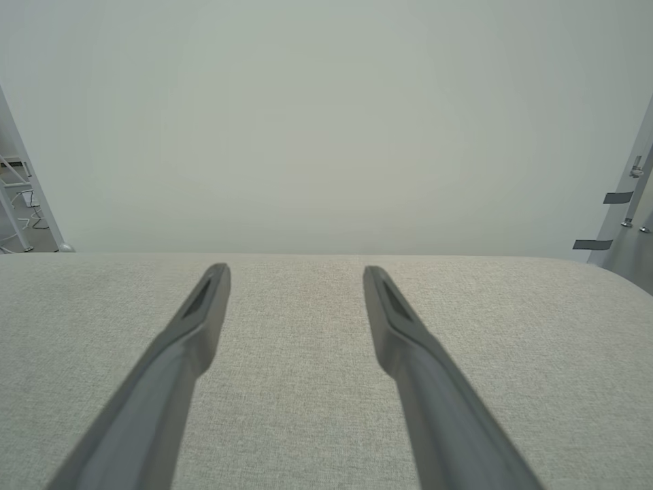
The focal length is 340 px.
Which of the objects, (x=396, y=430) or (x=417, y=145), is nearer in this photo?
(x=396, y=430)

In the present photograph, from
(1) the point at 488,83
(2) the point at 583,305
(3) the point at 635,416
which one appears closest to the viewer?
(3) the point at 635,416

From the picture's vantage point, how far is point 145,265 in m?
0.446

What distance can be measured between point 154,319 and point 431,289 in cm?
31.0

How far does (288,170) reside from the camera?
640 millimetres

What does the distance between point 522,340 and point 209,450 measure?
0.288 meters

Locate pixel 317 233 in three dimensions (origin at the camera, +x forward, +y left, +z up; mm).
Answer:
(704, 19, 23)

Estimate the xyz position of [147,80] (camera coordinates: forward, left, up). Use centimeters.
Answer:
(57.0, 32.8, 30.3)

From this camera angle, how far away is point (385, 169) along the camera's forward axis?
0.628 m

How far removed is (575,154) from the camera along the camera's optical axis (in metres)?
0.598

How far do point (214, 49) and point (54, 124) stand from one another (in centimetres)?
39.5

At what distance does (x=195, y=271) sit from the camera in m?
0.431

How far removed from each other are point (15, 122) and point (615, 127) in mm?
1131

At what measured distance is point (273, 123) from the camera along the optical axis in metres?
0.598

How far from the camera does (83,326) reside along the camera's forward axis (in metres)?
0.323

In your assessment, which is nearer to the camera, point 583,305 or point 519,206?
point 583,305

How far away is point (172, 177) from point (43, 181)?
33.5cm

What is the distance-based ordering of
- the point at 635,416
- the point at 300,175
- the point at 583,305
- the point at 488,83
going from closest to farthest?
the point at 635,416 < the point at 583,305 < the point at 488,83 < the point at 300,175

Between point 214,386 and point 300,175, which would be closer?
point 214,386

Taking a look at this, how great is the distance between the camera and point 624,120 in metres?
0.566

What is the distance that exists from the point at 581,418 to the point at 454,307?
0.137 metres

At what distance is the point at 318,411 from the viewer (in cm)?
25.2

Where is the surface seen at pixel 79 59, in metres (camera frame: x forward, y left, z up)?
(0.556, 0.458, 0.348)
